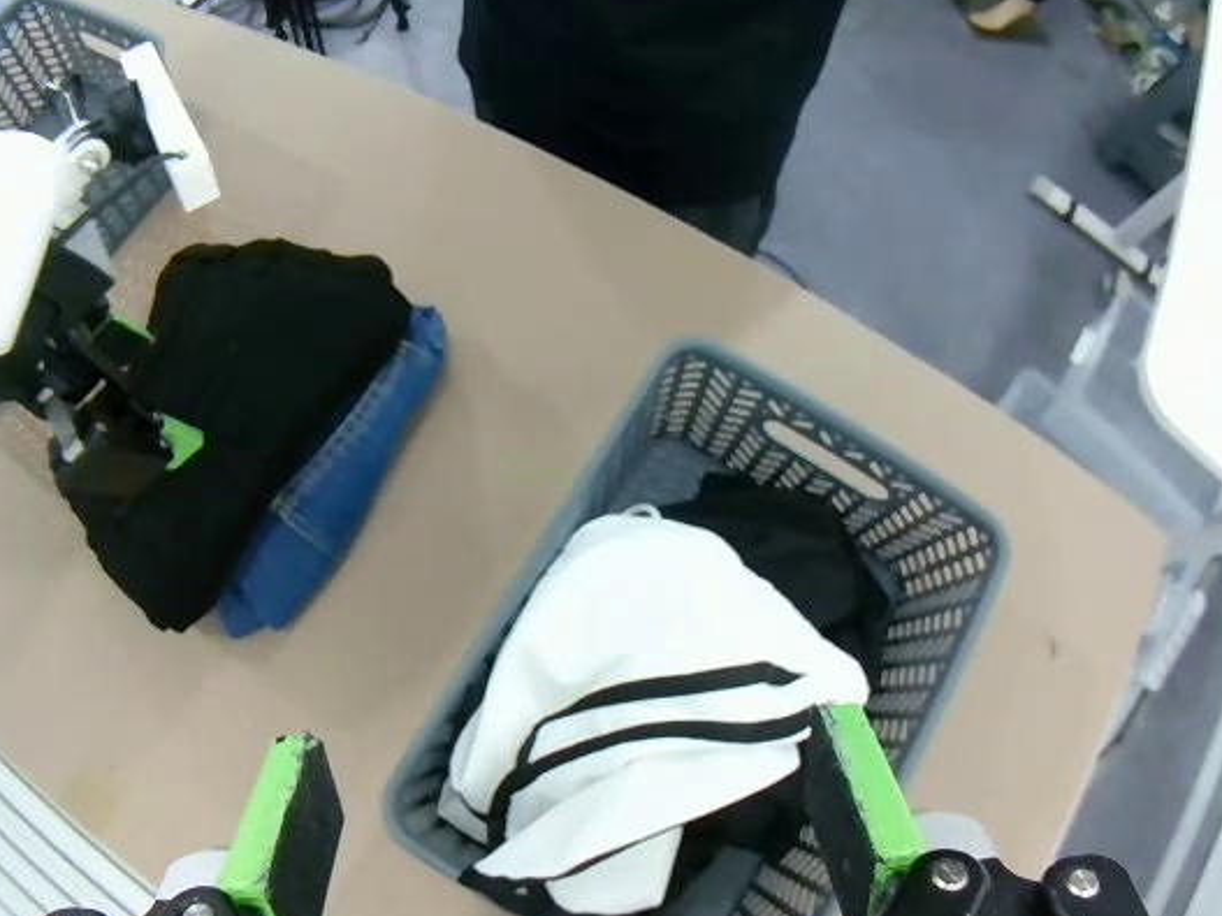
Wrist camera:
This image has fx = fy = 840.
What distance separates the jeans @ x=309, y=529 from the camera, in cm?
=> Along the camera's viewing axis, the jeans @ x=309, y=529 is 47.6 cm out.
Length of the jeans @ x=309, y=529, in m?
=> The longest measurement of the jeans @ x=309, y=529 is around 0.237 m.
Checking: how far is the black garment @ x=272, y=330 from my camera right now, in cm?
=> The black garment @ x=272, y=330 lies at roughly 44.5 cm from the camera.
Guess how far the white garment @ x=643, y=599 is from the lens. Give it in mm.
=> The range from the camera to the white garment @ x=643, y=599 is 398 mm.
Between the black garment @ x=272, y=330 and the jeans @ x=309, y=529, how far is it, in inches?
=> The jeans @ x=309, y=529 and the black garment @ x=272, y=330 are 4.7 in apart.
